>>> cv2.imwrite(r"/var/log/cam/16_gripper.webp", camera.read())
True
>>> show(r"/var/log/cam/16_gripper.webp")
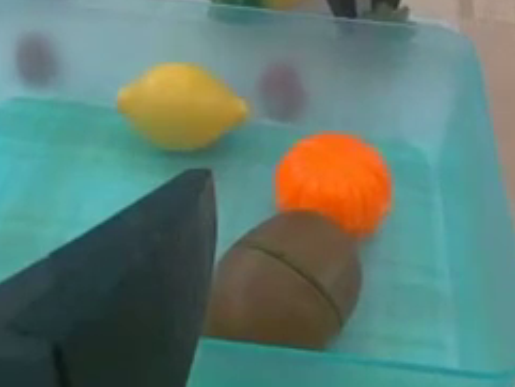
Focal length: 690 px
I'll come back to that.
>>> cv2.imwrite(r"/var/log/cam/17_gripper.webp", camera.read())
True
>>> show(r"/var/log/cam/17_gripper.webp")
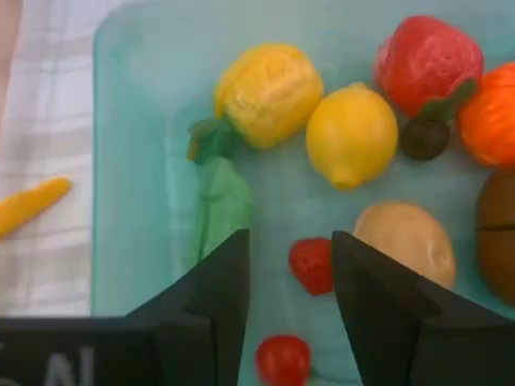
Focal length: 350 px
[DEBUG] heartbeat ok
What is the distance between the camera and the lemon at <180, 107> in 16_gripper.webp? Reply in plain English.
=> Maybe 32.8 cm.
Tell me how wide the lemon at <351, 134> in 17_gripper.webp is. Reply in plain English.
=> It's about 4.5 cm across.
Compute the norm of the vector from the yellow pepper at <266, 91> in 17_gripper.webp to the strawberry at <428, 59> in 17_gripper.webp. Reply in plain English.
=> Roughly 7.3 cm in a straight line.
